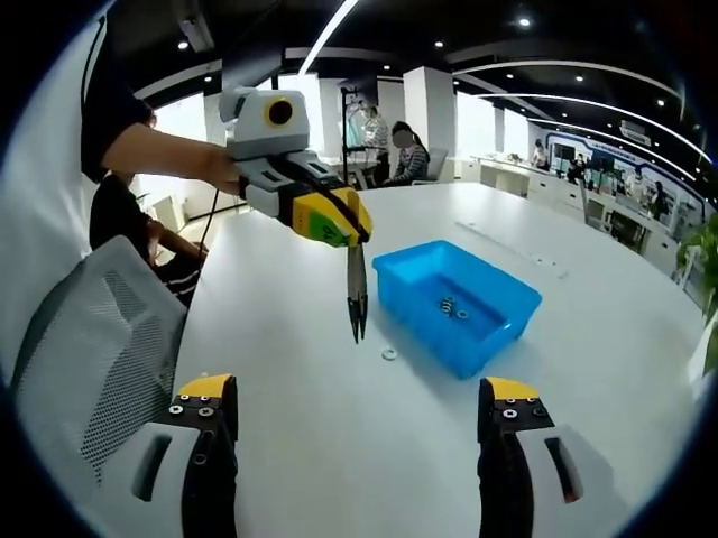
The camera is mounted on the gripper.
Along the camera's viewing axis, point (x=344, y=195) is 0.16 m out.
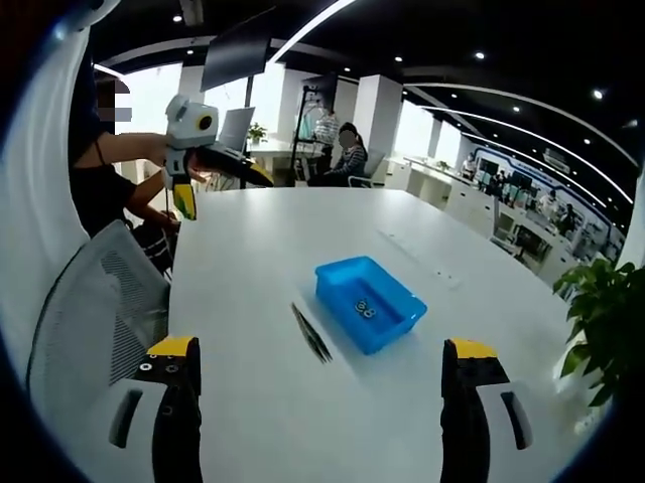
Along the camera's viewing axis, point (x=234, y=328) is 0.28 m out.
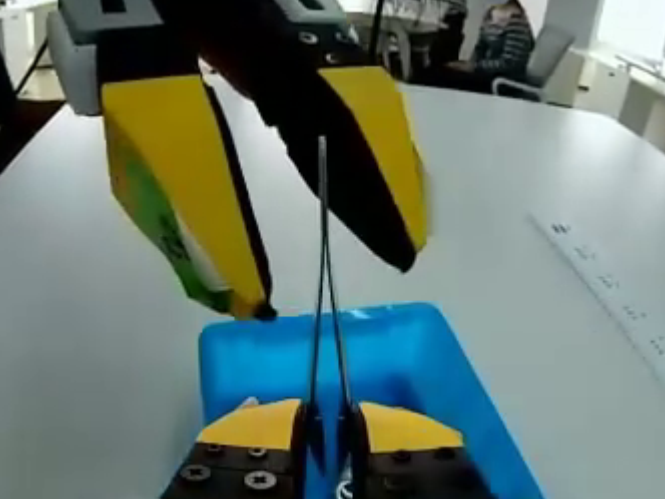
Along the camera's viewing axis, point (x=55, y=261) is 0.27 m out.
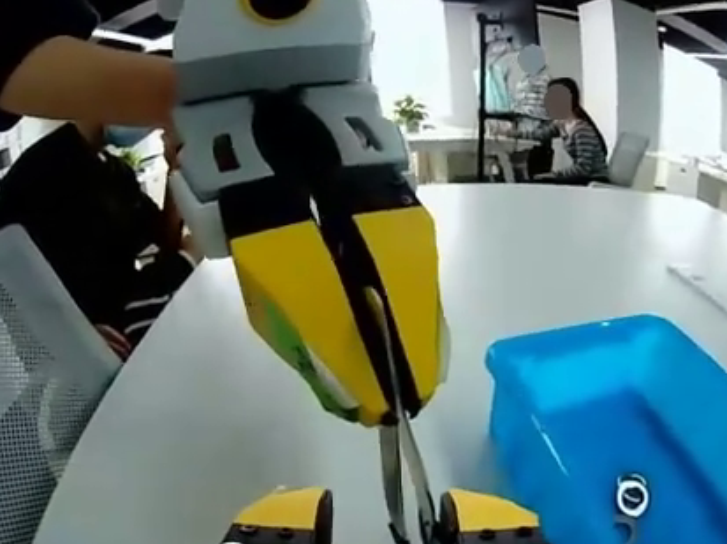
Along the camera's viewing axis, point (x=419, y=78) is 3.73 m out.
